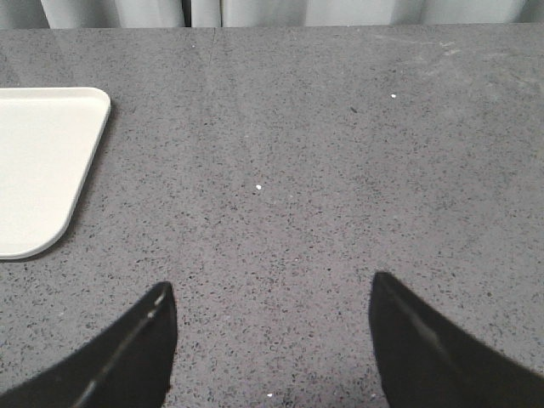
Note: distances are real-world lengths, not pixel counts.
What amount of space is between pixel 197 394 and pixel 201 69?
1.244ft

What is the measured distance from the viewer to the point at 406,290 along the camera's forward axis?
4.01 inches

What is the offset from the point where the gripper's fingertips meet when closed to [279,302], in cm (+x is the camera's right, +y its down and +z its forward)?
(0.4, 4.8, 19.3)

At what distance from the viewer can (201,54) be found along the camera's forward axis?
540 millimetres

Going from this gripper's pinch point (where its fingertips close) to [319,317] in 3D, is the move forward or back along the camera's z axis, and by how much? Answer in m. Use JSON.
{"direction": "forward", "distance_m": 0.186}

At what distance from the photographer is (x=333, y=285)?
1.048 ft

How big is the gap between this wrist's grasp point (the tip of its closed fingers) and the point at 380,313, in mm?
27

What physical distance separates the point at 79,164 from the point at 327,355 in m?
0.288

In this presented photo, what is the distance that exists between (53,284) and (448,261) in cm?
30.7

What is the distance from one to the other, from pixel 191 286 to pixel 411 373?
251mm

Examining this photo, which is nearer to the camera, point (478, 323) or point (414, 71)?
point (478, 323)

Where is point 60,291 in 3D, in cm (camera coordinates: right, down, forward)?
(-15.7, 7.3, 31.8)

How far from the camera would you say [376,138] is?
1.414 ft

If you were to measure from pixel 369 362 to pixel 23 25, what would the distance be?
2.094ft

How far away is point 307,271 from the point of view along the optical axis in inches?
12.89

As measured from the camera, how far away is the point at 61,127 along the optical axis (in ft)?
1.446

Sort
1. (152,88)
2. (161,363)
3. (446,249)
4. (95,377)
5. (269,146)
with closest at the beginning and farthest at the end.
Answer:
(95,377) < (161,363) < (446,249) < (269,146) < (152,88)

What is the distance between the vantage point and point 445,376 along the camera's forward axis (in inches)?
2.75

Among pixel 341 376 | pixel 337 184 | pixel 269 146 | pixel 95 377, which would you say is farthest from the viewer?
pixel 269 146

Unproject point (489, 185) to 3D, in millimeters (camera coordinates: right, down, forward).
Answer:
(201, -8, 387)

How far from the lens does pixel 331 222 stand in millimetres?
360

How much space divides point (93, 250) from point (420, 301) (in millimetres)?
303

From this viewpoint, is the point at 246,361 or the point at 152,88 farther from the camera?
the point at 152,88

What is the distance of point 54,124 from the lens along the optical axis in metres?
0.445

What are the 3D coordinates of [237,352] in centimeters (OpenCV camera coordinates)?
(-2.2, 10.7, 28.6)

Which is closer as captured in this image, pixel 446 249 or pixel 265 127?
pixel 446 249

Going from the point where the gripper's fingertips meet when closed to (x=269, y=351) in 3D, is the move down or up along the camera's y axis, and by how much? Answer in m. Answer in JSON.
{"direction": "down", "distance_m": 0.075}
